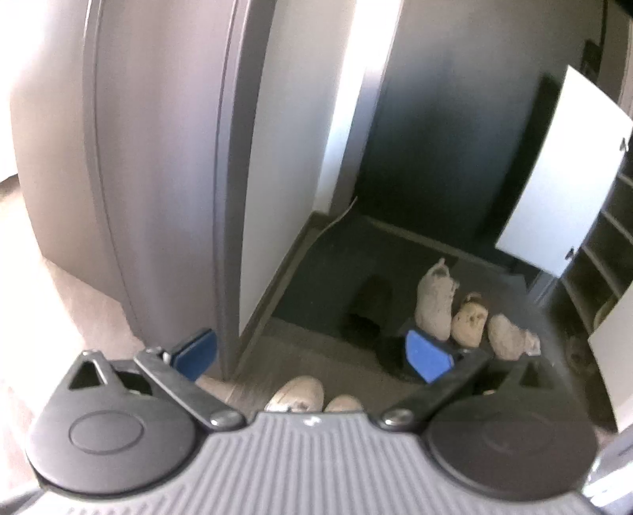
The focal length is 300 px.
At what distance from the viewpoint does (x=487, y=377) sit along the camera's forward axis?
78 mm

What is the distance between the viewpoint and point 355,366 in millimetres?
674

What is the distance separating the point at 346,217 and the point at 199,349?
3.618 feet

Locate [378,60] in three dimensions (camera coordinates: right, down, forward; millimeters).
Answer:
(195, -625, 744)

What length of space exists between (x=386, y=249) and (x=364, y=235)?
104 mm

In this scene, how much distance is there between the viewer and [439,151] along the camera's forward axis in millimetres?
1034

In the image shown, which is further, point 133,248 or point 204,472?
point 133,248

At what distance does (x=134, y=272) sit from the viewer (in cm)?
43.6

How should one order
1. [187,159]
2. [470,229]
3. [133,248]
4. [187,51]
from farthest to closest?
[470,229]
[133,248]
[187,159]
[187,51]

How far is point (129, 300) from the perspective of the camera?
0.493 metres

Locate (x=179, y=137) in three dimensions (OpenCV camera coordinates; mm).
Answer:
(-148, -135, 276)

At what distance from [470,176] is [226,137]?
108.2 cm

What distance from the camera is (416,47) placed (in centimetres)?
83.4

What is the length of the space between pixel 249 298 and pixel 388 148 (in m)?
0.840

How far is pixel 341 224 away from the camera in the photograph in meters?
1.150

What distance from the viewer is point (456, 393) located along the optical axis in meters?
0.070

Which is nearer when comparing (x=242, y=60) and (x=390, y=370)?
(x=242, y=60)

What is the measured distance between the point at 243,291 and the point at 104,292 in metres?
0.468

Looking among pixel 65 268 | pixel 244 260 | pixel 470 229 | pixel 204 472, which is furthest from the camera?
pixel 470 229

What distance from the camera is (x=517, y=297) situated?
1033 millimetres

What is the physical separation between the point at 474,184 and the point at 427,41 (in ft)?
2.007

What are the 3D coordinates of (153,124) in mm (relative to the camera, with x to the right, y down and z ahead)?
(-184, -155, 272)

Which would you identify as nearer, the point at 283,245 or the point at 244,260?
the point at 244,260
